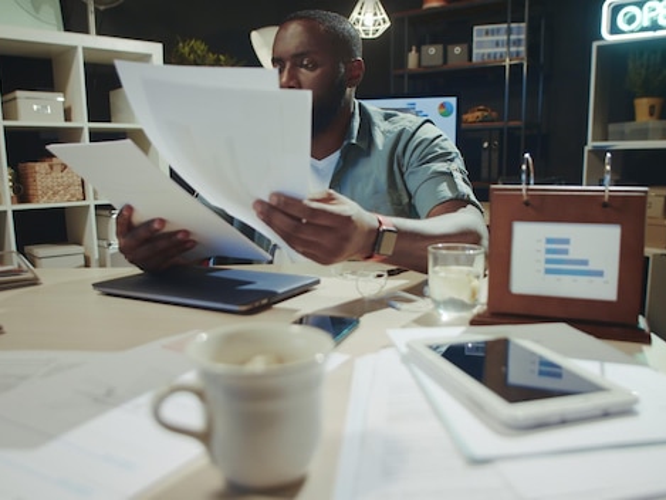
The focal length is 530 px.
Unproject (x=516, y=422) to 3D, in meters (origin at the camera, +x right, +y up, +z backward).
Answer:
(0.15, -0.14, -0.44)

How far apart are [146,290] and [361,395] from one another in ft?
1.89

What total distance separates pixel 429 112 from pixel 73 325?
2.29m

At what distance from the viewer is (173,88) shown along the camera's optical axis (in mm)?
714

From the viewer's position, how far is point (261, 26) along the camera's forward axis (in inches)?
158

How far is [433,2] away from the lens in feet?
11.8

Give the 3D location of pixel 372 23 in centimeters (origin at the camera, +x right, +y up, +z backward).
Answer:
(26, 145, -341)

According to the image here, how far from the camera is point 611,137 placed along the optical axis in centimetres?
295

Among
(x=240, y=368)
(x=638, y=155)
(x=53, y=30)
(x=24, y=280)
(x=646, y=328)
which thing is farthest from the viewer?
(x=638, y=155)

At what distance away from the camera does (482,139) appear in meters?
3.76

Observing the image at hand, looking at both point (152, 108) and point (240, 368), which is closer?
point (240, 368)

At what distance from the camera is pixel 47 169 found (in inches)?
106

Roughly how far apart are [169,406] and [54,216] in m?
3.03

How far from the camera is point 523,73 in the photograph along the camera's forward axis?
11.3ft

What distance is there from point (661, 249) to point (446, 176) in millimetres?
1938

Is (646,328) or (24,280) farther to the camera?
(24,280)

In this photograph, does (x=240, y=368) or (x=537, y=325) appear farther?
(x=537, y=325)

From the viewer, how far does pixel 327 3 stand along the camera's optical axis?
4.24 metres

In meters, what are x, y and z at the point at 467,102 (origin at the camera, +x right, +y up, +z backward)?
(1.02, 1.10, -3.98)

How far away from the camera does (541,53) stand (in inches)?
138

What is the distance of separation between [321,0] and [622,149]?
99.4 inches

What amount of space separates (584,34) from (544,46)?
0.86ft

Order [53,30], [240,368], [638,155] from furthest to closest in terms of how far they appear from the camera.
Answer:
[638,155]
[53,30]
[240,368]
